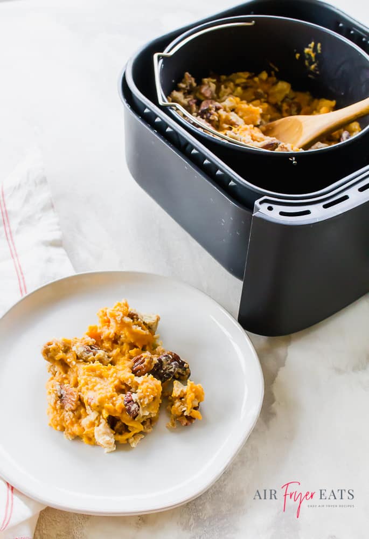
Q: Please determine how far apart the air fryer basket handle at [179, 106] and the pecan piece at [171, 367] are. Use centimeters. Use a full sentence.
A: The 3D distance between the air fryer basket handle at [179, 106] and the pecan piece at [171, 367] comes to 22.2 centimeters.
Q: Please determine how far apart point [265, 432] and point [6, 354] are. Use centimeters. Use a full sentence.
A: The 3D distance between point [265, 432] and point [6, 354] comes to 21.6 centimeters.
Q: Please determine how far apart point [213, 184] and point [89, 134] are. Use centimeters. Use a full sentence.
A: The 3D distance between point [213, 184] and point [89, 134] comes to 26.1 centimeters.
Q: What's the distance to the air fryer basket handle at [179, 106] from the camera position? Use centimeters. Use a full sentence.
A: Along the camera's viewing axis, the air fryer basket handle at [179, 106] is 80.3 centimeters out.
